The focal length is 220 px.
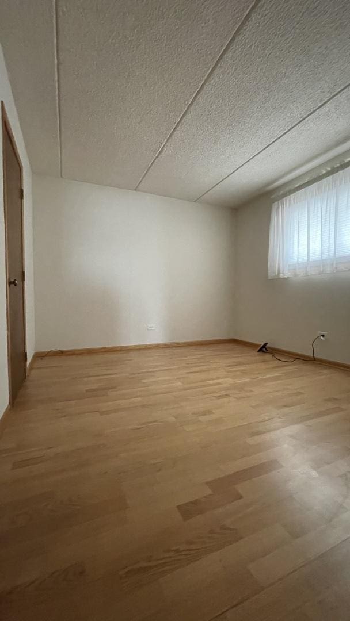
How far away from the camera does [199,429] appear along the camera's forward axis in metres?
1.23

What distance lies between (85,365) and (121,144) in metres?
2.34

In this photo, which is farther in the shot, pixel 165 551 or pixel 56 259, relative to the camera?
pixel 56 259

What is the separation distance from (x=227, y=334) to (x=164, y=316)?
4.21 feet

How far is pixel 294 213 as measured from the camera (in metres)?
2.84

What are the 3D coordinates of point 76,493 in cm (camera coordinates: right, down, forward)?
(-37, 68, 81)

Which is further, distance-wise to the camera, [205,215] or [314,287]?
[205,215]

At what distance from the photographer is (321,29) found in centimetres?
124

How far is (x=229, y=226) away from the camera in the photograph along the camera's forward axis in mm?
3926

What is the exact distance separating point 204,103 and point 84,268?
2.23m

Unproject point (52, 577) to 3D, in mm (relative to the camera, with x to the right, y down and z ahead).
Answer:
(-308, 674, 553)

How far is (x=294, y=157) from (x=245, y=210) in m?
1.30

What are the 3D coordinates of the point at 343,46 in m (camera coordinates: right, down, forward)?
(1.02, -1.59, 1.32)

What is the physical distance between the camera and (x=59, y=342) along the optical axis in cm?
293

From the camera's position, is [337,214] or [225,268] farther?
[225,268]

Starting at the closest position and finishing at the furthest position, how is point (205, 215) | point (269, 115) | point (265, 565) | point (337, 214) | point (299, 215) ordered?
point (265, 565), point (269, 115), point (337, 214), point (299, 215), point (205, 215)

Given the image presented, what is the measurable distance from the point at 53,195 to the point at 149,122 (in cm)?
168

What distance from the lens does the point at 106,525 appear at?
2.28 ft

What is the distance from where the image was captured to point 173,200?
11.5 feet

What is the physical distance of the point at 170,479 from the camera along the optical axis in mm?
888

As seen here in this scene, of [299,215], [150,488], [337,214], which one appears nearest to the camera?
[150,488]

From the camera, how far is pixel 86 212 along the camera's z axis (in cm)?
301

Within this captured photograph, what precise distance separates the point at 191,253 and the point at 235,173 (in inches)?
50.2
